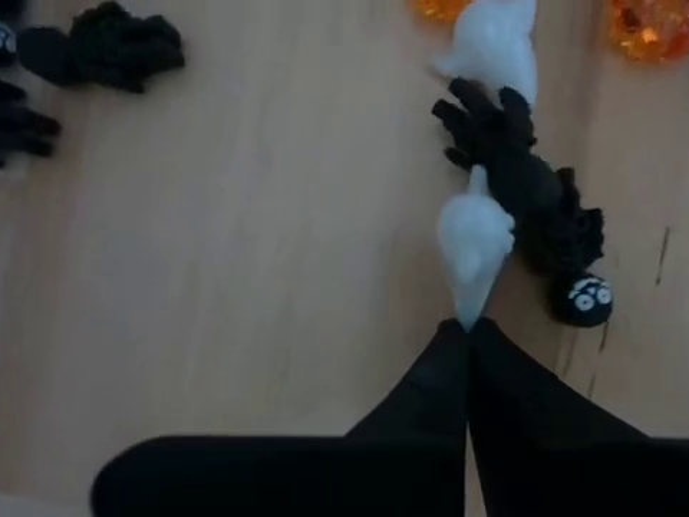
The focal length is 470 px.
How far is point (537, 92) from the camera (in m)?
0.111
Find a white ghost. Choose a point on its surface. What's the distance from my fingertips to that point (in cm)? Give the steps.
Where the fingertips would meet: pixel (459, 340), depth ≈ 10.9 cm
White ghost: pixel (477, 223), depth ≈ 9.7 cm
Ahead = object depth - fingertip depth = 9.7 - 10.9 = -1.2 cm
Right of the fingertips ≈ 0.2 cm
Down from the fingertips ≈ -2.6 cm
Total distance = √(ahead² + right² + down²) = √((-1.2)² + 0.2² + (-2.6)²) = 2.9 cm
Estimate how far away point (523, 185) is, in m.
0.096
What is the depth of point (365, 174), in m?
0.112
